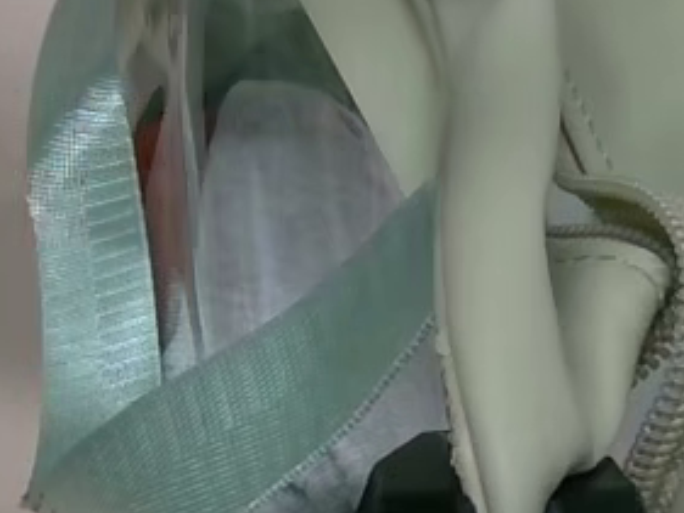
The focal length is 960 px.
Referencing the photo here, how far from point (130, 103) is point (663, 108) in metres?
0.089

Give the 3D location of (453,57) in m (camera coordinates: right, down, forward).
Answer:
(0.012, -0.022, 0.108)

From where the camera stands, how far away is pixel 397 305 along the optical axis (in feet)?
0.322

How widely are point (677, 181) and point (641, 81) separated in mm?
17

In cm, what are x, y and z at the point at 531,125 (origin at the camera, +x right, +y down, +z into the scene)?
(1.9, -1.3, 9.6)

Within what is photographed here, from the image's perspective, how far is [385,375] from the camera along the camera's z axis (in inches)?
3.91

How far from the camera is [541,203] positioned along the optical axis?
0.092 metres

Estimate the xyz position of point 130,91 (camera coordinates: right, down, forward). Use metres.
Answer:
(-0.036, -0.028, 0.170)

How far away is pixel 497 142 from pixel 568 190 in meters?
0.013

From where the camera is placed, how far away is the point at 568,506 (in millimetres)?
74

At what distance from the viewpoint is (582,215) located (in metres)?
0.102

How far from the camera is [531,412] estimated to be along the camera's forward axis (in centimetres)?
7.7

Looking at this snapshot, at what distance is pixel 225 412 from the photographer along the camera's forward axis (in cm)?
11.5

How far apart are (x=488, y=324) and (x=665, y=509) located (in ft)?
0.089

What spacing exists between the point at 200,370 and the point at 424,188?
3.7 cm

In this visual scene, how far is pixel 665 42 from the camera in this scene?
0.130 m

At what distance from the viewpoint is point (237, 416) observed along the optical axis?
0.373 feet
